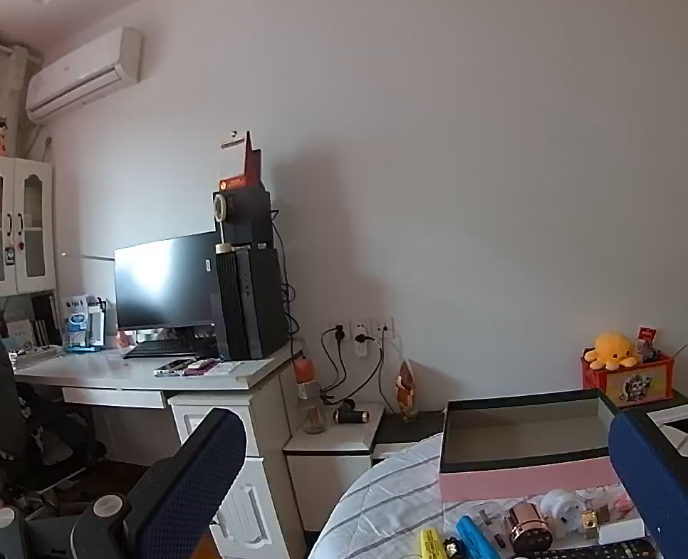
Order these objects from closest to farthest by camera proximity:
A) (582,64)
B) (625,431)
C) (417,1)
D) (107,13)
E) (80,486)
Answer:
(625,431), (582,64), (417,1), (80,486), (107,13)

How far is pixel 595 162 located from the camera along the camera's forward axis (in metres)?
1.473

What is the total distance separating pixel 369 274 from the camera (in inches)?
66.54

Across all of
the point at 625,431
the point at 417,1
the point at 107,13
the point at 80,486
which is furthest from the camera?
the point at 107,13

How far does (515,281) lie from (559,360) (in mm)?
367

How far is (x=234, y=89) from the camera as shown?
70.56 inches

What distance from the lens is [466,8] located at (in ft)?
5.092

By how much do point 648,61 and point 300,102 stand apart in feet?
4.996

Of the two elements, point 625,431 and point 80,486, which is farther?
point 80,486

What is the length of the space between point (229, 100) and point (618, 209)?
170.5 centimetres

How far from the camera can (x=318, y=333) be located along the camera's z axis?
1.747 metres

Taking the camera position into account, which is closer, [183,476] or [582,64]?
[183,476]

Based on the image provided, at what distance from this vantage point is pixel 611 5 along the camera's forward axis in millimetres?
1398

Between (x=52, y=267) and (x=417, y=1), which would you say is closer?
(x=417, y=1)

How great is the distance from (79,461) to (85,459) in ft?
0.118

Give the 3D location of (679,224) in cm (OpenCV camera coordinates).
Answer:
(135.3, -23.5, 139.8)

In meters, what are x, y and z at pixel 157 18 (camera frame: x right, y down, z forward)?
(-1.060, -1.357, 1.889)

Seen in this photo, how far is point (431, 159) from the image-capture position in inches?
63.63

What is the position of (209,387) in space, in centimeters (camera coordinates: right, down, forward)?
(-41.6, 32.0, 125.8)

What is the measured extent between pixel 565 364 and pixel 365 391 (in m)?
0.807

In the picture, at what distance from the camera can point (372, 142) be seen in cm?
166.5

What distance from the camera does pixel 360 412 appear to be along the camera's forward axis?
1.538 m

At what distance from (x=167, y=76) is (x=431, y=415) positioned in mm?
1963
